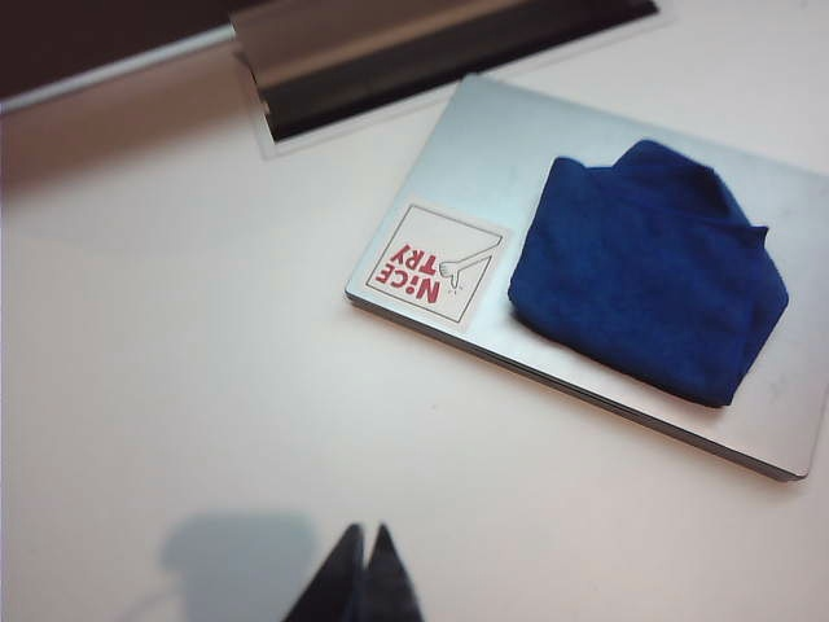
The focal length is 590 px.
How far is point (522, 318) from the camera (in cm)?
41.3
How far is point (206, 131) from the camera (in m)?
0.538
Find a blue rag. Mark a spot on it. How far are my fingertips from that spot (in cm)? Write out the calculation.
Where the fingertips would meet: pixel (368, 548), depth ≈ 9.5 cm
Blue rag: pixel (645, 271), depth ≈ 39.9 cm
Forward = object depth - fingertip depth = 39.9 - 9.5 = 30.4 cm
Right of the fingertips ≈ 15.8 cm
Down from the fingertips ≈ -6.6 cm
Distance = √(forward² + right² + down²) = √(30.4² + 15.8² + (-6.6)²) = 34.9 cm
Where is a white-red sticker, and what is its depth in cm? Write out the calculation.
Pixel: (435, 262)
Opposite edges: (392, 238), (484, 279)
Apparent span = √((484 - 392)² + (279 - 238)²) = 101 px
True span ≈ 7.8 cm
Distance from the camera = focal length × true span / apparent span = 590 × 7.8 / 101 = 45.6 cm
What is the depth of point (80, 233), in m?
0.503
